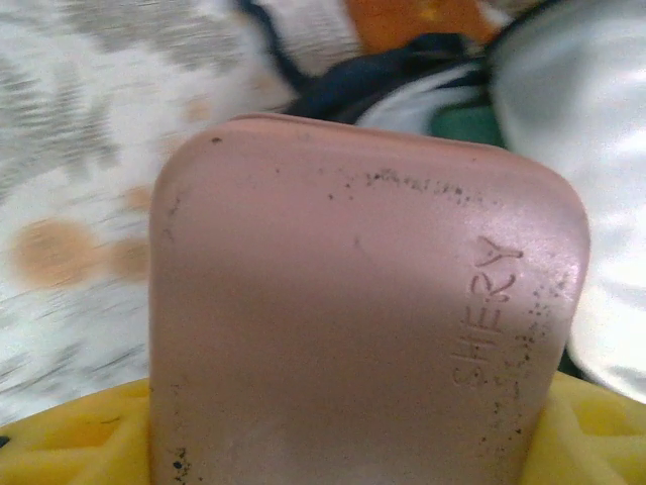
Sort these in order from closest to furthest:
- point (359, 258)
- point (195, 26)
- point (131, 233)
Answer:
1. point (359, 258)
2. point (131, 233)
3. point (195, 26)

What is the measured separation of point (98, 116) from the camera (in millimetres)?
247

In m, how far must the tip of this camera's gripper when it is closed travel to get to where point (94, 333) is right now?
0.19

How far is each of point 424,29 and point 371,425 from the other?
1.463ft

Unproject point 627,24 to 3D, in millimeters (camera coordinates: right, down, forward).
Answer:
(177, -129, 230)

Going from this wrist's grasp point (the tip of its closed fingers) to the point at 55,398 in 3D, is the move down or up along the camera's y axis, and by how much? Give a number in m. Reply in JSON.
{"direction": "down", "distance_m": 0.048}

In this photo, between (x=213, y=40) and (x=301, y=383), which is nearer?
(x=301, y=383)

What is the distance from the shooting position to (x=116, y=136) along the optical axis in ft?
0.82

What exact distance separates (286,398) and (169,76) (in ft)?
0.92

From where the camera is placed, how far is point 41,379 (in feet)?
0.68

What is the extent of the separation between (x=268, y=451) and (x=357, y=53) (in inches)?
15.14

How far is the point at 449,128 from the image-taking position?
0.32m

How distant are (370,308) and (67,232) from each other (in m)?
0.23

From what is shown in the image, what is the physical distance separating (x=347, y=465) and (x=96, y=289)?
0.704 ft

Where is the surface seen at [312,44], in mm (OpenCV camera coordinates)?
(-13, -178, 351)

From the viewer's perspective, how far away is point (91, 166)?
239mm

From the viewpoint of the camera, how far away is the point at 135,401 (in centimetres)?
7.5

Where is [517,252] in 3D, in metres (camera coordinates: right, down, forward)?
(0.027, 0.001, 0.055)

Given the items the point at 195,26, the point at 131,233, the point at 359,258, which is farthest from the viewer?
the point at 195,26

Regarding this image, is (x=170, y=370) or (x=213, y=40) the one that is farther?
(x=213, y=40)

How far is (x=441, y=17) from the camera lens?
0.43 meters

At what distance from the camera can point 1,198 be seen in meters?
0.21

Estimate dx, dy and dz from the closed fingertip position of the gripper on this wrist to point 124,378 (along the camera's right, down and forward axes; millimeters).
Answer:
(-118, 44, 132)

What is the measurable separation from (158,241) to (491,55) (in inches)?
12.90

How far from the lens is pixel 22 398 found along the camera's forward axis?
20.1cm

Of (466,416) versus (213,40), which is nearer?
(466,416)

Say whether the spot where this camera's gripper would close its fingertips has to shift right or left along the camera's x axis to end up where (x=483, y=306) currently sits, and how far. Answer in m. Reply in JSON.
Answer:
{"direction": "right", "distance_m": 0.021}
